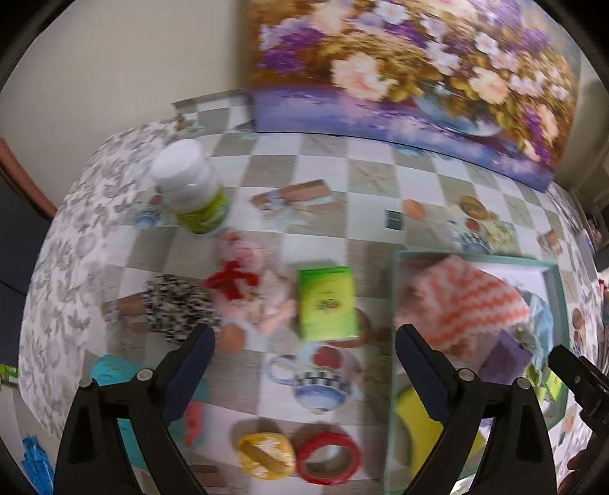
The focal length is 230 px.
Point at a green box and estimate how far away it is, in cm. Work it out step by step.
Pixel: (327, 301)
Edges: (323, 267), (329, 340)
Span in pixels = sqrt((329 - 323)^2 + (340 - 267)^2) = 73 px
Real span: about 6.3 cm
Distance from the camera = focal length * real span / span in pixels = 230 * 6.3 / 73 = 19.8 cm
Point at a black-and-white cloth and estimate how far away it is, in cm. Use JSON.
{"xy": [175, 305], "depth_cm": 18.5}
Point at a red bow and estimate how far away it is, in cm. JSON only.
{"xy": [232, 279], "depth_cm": 18.4}
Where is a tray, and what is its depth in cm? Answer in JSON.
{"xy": [476, 259], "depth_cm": 20.2}
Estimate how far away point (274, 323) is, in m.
0.197
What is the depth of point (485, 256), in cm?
19.7
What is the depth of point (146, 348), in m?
0.196
